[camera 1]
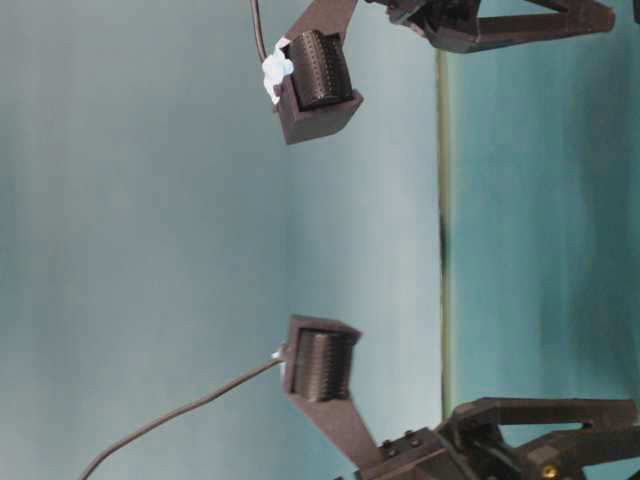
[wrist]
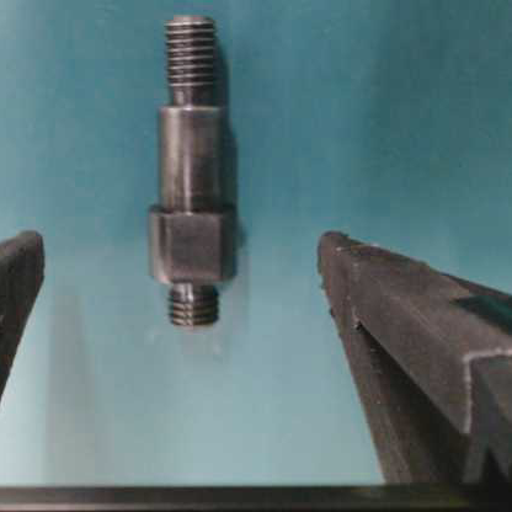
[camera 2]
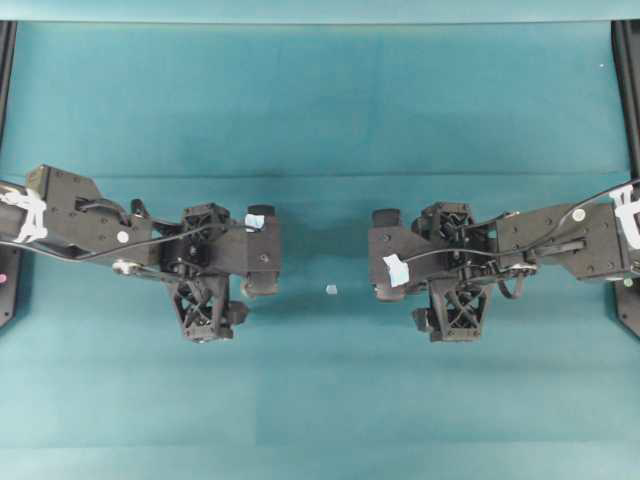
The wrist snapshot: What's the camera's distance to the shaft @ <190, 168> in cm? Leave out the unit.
14.4
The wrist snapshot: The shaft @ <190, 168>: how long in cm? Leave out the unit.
5.7
